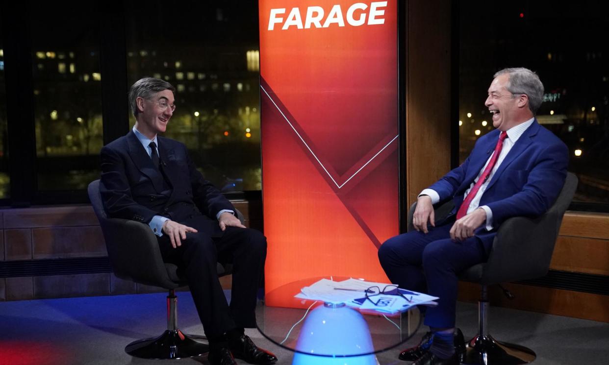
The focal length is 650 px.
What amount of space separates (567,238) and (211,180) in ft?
8.43

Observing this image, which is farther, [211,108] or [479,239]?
[211,108]

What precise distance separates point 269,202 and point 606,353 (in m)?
2.06

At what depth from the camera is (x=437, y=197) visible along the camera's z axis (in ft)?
10.9

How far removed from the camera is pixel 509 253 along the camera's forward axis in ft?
9.55

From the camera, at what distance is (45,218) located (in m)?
4.50

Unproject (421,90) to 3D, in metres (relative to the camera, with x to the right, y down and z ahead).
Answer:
(0.75, -0.59, 4.14)

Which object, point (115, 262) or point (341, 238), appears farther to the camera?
point (341, 238)

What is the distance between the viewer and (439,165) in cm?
420

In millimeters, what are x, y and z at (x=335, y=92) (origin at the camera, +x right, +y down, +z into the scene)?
(186, -548, 3930)

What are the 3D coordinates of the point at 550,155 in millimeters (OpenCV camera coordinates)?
(1131, -124, 2975)

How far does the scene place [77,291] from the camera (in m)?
4.57

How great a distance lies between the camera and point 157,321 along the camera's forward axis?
3943mm

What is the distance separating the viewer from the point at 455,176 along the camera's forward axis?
3.44 m

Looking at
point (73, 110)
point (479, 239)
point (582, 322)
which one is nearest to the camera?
point (479, 239)

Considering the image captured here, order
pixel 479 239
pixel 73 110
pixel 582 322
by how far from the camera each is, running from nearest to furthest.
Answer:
pixel 479 239
pixel 582 322
pixel 73 110

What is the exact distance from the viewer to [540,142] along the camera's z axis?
303cm

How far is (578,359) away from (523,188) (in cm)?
94

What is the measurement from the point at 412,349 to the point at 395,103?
1484mm

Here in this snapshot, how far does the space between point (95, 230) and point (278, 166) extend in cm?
148

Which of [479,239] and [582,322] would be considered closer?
[479,239]

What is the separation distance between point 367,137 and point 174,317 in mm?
1535

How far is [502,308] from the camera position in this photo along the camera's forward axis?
4.14m
